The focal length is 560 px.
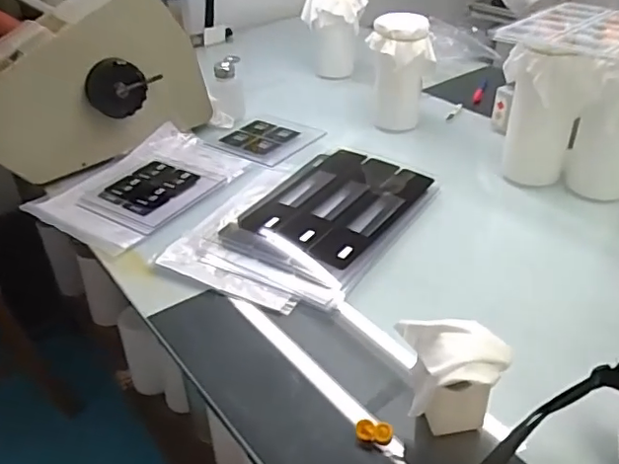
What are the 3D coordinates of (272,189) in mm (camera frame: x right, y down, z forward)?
(-62, -73, 953)

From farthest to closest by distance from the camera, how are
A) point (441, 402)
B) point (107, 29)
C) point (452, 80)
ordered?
point (452, 80) > point (107, 29) > point (441, 402)

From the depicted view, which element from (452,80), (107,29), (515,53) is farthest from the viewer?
(452,80)

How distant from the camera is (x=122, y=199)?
946mm

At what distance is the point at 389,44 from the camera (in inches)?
41.13

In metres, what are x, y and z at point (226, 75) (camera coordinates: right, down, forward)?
(-0.170, -0.322, 1.154)

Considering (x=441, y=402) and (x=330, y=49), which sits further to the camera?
(x=330, y=49)

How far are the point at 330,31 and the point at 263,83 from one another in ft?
0.700

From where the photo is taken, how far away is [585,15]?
90.3cm

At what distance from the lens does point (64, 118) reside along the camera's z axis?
0.969 meters

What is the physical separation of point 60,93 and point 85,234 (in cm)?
25.5

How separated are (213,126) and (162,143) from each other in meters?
0.129

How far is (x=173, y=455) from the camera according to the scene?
1.316 m

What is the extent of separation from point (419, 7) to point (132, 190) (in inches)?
78.61

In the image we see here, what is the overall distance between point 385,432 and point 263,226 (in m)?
0.380

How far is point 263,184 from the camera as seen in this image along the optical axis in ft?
3.203

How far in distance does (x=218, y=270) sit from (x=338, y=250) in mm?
168

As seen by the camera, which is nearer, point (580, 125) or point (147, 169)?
point (580, 125)

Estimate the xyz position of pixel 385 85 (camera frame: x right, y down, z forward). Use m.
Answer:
(0.148, -0.285, 1.080)

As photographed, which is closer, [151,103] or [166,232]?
[166,232]

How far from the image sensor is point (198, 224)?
0.872 metres

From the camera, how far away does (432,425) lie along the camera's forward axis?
0.551 metres

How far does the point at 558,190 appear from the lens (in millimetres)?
965
